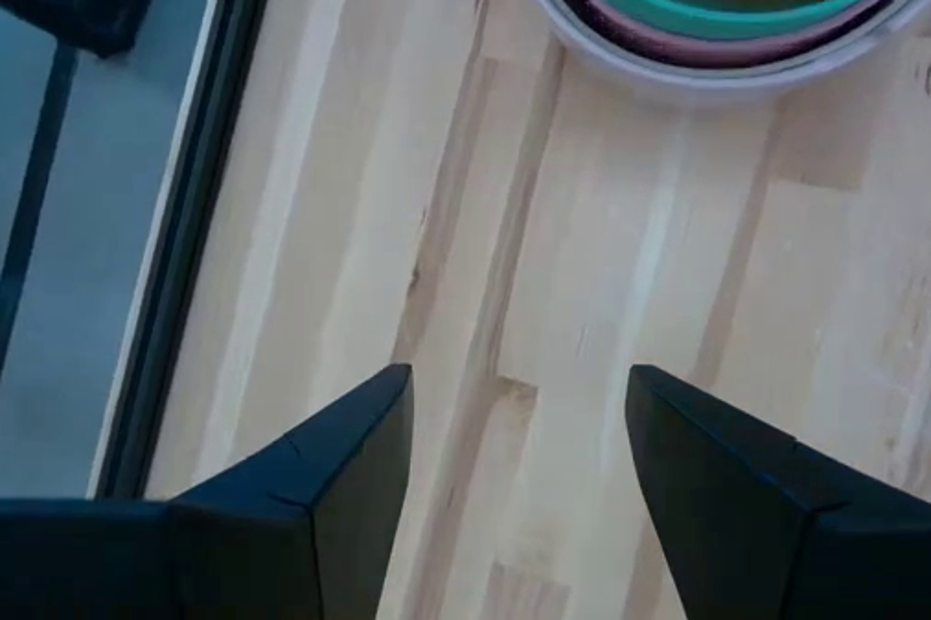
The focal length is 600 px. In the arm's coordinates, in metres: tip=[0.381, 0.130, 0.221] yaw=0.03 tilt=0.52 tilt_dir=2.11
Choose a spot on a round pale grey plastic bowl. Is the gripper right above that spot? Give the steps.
Round pale grey plastic bowl: at (687, 87)
Going straight down, the gripper lands at: (592, 369)
Offset right in the picture ≈ 0.045 m
Offset up in the picture ≈ 0.114 m
Picture right, in the arm's axes = (cos(yaw), sin(yaw)) = (cos(0.03), sin(0.03)) = (1.000, 0.030)
Picture up, in the arm's axes = (-sin(yaw), cos(yaw)) = (-0.030, 1.000)
Move = offset right * picture right + offset up * picture up = 0.045 * (1.000, 0.030) + 0.114 * (-0.030, 1.000) = (0.042, 0.115) m
Goal = tip + move = (0.381, 0.130) + (0.042, 0.115) = (0.423, 0.245) m
Distance to move = sqrt(0.042^2 + 0.115^2) = 0.122 m
Lined up (within 0.02 m)? 0.122 >= 0.02, so no
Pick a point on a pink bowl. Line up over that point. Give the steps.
Pink bowl: at (700, 52)
Going straight down, the gripper lands at: (592, 369)
Offset right in the picture ≈ 0.051 m
Offset up in the picture ≈ 0.124 m
Picture right, in the arm's axes = (cos(yaw), sin(yaw)) = (cos(0.03), sin(0.03)) = (1.000, 0.030)
Picture up, in the arm's axes = (-sin(yaw), cos(yaw)) = (-0.030, 1.000)
Move = offset right * picture right + offset up * picture up = 0.051 * (1.000, 0.030) + 0.124 * (-0.030, 1.000) = (0.047, 0.126) m
Goal = tip + move = (0.381, 0.130) + (0.047, 0.126) = (0.428, 0.256) m
Distance to move = sqrt(0.047^2 + 0.126^2) = 0.134 m
Lined up to begin with (within 0.02 m)? 0.134 >= 0.02, so no
